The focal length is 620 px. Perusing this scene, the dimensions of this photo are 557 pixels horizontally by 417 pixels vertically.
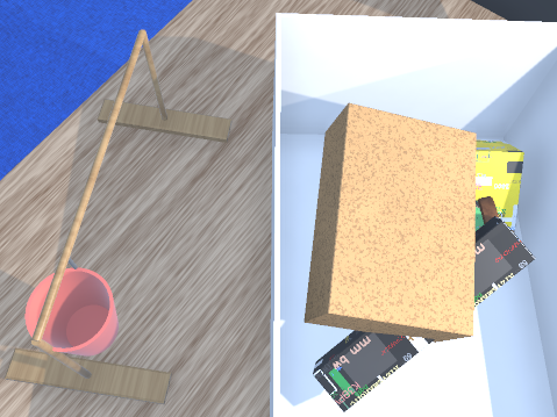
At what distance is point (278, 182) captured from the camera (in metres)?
0.51

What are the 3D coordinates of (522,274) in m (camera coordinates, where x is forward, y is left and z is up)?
(0.707, -0.281, -0.076)

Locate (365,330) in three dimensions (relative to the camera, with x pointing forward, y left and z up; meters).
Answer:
(0.563, -0.079, -0.109)

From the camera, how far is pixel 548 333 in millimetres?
659

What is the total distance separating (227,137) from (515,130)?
0.35m

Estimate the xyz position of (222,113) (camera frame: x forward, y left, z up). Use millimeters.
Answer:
(787, 70, 121)

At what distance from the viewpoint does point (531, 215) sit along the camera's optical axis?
2.284ft

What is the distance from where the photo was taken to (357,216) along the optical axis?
0.52 m

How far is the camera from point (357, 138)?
0.54 m

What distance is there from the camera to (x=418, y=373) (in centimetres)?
66.1

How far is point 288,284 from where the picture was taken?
697 millimetres

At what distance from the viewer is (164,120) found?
0.77 meters

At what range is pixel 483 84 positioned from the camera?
671mm
